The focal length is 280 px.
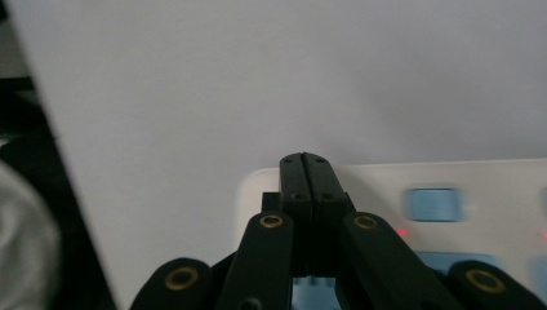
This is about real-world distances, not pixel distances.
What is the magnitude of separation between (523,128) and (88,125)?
244 mm

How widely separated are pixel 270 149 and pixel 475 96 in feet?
0.325

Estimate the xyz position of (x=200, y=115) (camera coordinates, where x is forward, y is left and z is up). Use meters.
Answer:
(0.167, 0.043, 0.023)

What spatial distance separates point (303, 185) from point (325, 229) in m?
0.014

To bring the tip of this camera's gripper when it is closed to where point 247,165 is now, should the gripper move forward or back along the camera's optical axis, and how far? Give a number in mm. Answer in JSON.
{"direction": "forward", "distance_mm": 38}

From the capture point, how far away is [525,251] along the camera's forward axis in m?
0.086

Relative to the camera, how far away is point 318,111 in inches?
5.77

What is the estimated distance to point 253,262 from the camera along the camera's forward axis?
0.182ft

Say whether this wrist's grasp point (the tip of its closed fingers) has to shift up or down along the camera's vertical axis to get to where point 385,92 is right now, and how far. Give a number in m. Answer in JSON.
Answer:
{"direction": "up", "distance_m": 0.037}

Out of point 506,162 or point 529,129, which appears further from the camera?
point 529,129

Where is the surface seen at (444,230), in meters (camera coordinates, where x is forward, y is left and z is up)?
(0.093, -0.057, -0.025)

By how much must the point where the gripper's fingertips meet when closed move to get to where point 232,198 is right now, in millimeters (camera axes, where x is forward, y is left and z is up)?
(36, 30, -16)

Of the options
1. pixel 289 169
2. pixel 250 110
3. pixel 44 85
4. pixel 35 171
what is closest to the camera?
pixel 289 169

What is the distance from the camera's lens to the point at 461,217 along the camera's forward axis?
0.304ft

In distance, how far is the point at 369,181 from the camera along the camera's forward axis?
0.341 feet

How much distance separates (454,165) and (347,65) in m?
0.076

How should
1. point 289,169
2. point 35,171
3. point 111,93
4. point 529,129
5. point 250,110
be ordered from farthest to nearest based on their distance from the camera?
1. point 35,171
2. point 111,93
3. point 250,110
4. point 529,129
5. point 289,169

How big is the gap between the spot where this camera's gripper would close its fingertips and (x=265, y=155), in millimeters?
40

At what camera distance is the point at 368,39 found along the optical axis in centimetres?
14.8

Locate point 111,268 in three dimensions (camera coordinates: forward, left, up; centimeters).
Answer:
(15.9, 9.2, -6.5)

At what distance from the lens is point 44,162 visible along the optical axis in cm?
32.8

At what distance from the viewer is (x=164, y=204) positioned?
0.523 ft

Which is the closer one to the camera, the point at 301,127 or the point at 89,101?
the point at 301,127

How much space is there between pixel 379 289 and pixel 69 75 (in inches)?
9.84

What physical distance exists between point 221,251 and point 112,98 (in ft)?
0.426

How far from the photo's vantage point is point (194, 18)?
0.187 meters

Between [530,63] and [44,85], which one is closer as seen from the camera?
[530,63]
